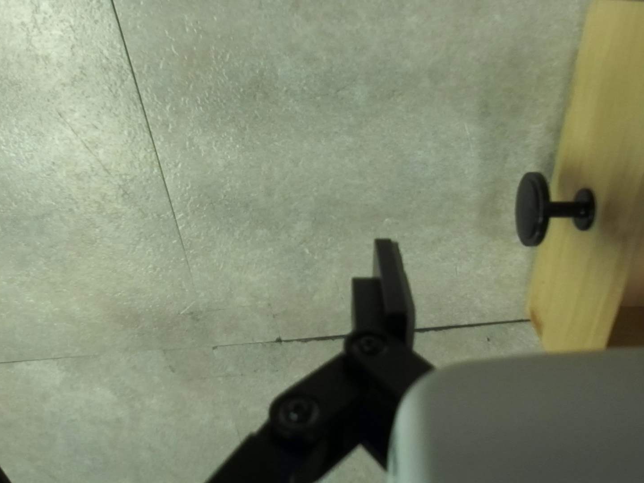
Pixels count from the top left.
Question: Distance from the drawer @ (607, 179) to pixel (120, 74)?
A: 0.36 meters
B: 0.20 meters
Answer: B

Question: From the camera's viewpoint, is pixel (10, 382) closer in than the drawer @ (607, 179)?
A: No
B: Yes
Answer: A

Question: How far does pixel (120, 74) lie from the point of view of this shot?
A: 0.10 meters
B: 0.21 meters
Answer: B

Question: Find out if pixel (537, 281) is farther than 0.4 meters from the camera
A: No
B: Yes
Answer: A

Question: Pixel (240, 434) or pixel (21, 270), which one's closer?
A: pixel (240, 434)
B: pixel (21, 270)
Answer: B

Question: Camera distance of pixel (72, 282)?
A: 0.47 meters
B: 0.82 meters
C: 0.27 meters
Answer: C

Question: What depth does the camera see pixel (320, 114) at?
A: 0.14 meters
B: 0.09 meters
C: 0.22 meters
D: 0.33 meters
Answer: C

